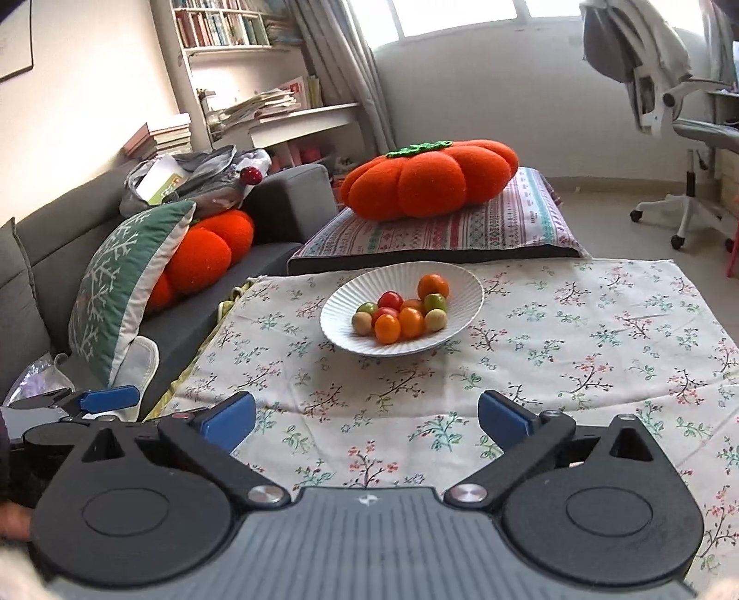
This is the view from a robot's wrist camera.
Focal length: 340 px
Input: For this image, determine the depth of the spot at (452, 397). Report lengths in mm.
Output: Depth: 334 mm.
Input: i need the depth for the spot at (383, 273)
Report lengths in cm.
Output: It's roughly 52.7 cm from the lens.
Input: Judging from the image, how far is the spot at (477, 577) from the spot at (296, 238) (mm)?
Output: Estimated: 853 mm.
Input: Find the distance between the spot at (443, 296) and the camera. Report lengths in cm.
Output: Looks like 43.7 cm.
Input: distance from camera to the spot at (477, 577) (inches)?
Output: Depth: 1.4 in.
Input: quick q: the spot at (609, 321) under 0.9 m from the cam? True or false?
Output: True.
